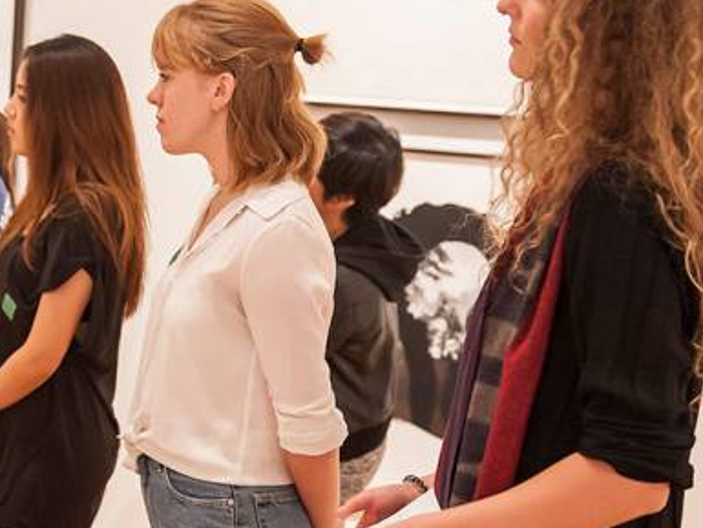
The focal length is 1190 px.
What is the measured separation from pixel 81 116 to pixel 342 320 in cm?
67

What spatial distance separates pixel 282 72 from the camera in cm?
189

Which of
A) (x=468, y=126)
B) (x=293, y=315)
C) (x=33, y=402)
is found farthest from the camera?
(x=468, y=126)

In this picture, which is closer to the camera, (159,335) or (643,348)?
(643,348)

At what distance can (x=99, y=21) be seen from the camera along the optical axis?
159 inches

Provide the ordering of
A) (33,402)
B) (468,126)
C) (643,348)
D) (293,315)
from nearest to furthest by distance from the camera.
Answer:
(643,348) < (293,315) < (33,402) < (468,126)

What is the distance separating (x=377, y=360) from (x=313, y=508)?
742mm

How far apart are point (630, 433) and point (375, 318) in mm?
1374

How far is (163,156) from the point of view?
401 cm

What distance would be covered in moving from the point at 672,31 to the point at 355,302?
1329 millimetres

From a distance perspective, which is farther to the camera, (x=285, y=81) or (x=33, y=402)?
(x=33, y=402)

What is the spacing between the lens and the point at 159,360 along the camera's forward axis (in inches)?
71.8

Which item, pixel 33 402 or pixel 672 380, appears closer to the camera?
pixel 672 380

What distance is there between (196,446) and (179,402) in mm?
71

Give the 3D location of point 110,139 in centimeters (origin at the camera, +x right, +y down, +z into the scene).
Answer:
(-49, -25, 239)

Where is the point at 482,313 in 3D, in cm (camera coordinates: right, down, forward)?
(14, 5, 135)

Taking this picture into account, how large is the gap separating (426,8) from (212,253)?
2.14 m

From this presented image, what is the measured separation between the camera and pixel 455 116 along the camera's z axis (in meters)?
3.77

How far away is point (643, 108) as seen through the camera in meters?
1.21

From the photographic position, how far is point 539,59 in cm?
126

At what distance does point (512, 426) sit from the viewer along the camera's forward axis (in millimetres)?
1208

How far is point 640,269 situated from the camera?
115cm

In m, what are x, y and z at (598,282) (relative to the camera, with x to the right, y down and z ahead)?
(0.23, 0.02, 1.15)
